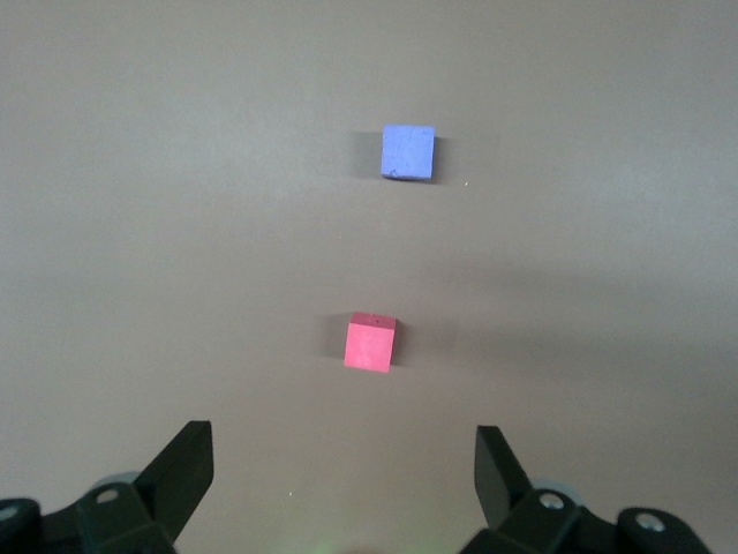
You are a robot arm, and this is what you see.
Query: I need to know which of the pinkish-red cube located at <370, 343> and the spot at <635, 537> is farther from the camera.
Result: The pinkish-red cube located at <370, 343>
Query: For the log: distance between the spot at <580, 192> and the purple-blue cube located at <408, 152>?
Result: 9.4 inches
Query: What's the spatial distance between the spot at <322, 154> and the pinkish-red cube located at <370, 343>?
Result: 10.2 inches
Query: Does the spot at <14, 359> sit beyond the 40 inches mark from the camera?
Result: No
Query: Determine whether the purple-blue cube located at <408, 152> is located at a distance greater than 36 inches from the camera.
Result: No
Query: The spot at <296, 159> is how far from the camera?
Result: 23.8 inches
